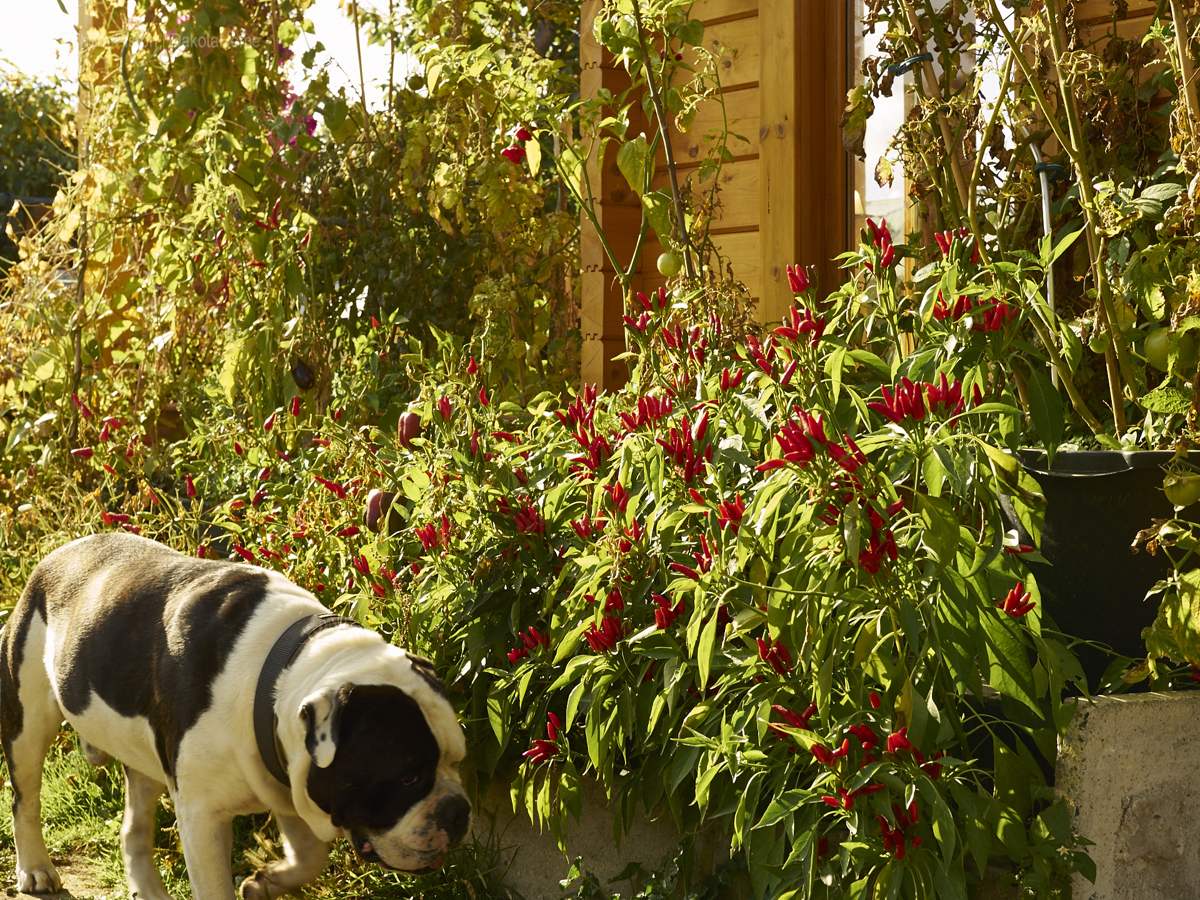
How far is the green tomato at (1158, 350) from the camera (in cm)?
208.0
